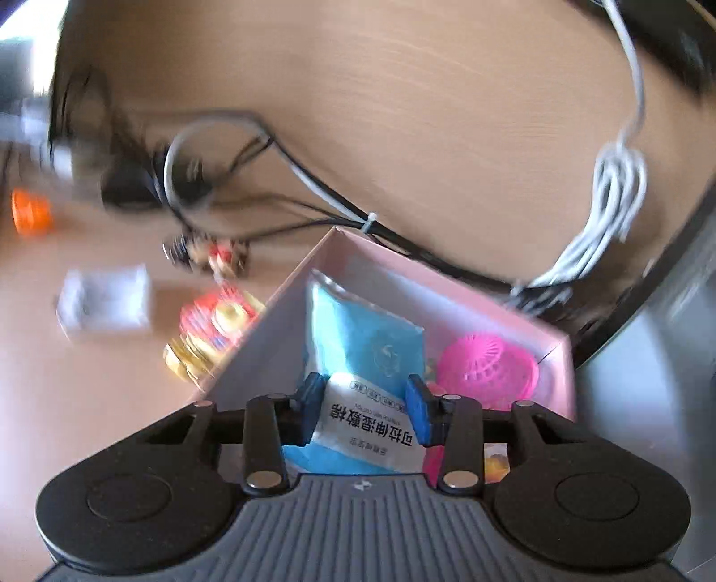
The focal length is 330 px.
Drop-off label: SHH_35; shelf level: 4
(1) Could you estimate how far the spot at 290,230 is from the camera (millimetres)? A rough figure will do.
Solution: 311 millimeters.
(2) Determine whether the spot at 325,388 is positioned at a distance of less than 300 millimeters from the camera. Return a boolean.
Solution: True
(3) Which one is closer to the lens, the blue wet-wipe packet at pixel 367,349 or the spot at 155,191, in this image?
Solution: The blue wet-wipe packet at pixel 367,349.
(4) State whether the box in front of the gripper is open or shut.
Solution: Open
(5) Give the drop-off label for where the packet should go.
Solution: The drop-off label is SHH_35.
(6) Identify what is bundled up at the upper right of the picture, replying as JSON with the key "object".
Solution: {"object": "white cable"}
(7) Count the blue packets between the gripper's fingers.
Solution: One blue packet
(8) Is the spot at 91,167 less than 670 millimeters out from the lens? Return a boolean.
Solution: True
